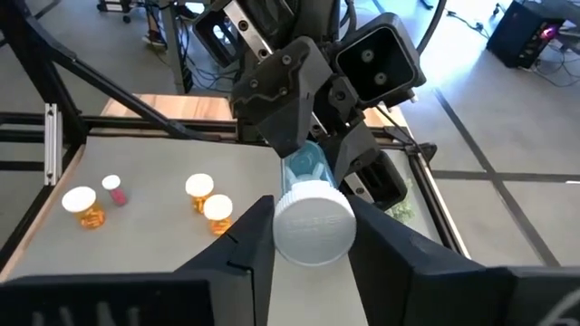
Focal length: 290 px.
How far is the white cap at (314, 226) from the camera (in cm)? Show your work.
Actual size ≈ 2.7 cm
Endpoints: (314, 180), (314, 265)
Size in the image = 265 - 180 = 85 px
Distance = focal length * actual size / size in the image = 290 * 2.7 / 85 = 9.2 cm
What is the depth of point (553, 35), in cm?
263.3
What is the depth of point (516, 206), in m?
1.699
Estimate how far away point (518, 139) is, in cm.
212.5
